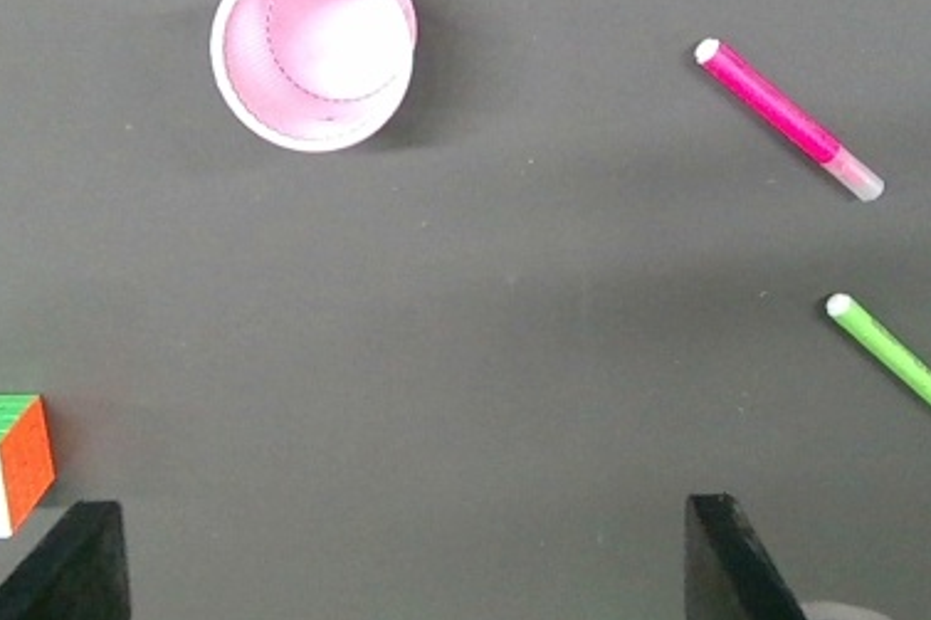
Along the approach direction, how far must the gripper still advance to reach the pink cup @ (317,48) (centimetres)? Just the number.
35.9
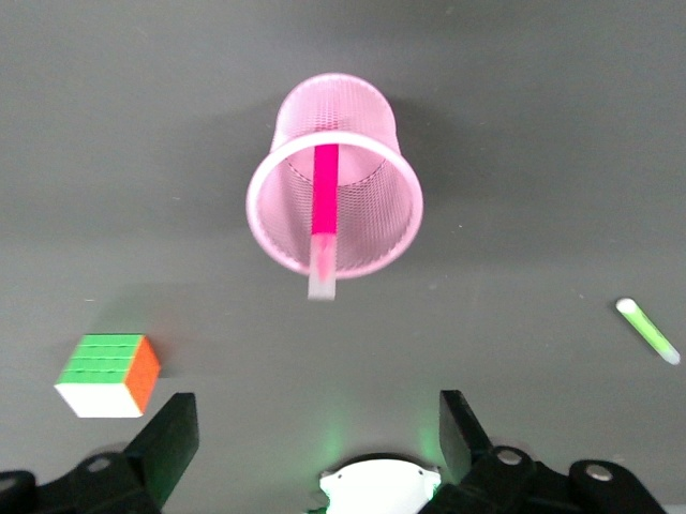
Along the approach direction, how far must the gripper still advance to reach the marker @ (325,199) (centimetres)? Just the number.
7.0
